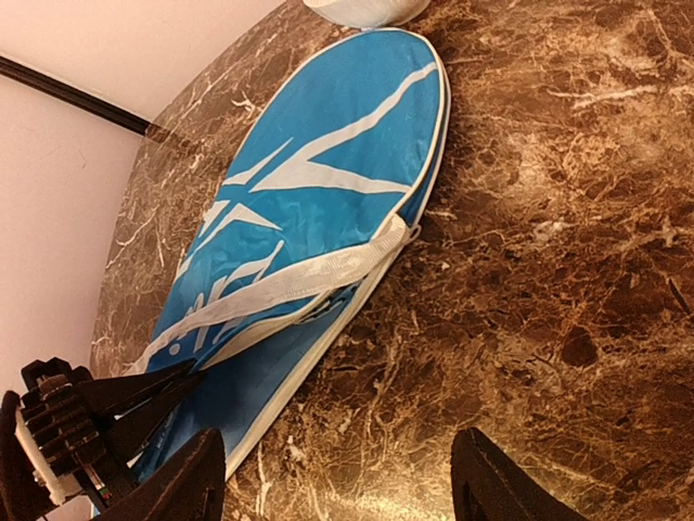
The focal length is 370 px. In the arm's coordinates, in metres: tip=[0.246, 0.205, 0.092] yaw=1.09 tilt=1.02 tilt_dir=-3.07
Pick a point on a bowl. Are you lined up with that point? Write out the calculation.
Bowl: at (352, 13)
Going straight down, the gripper lands at: (459, 424)
Gap right in the picture ≈ -0.023 m
Gap up in the picture ≈ 0.272 m
Picture right, in the arm's axes = (cos(yaw), sin(yaw)) = (cos(1.09), sin(1.09)) = (0.462, 0.887)
Picture up, in the arm's axes = (-sin(yaw), cos(yaw)) = (-0.887, 0.462)
Move = gap right × picture right + gap up × picture up = -0.023 × (0.462, 0.887) + 0.272 × (-0.887, 0.462) = (-0.252, 0.105) m
New position = tip + move = (0.246, 0.205) + (-0.252, 0.105) = (-0.006, 0.310) m
Distance to move = √((-0.252)² + 0.105²) = 0.273 m
Lined up (within 0.02 m)? 0.273 ≥ 0.02, so no
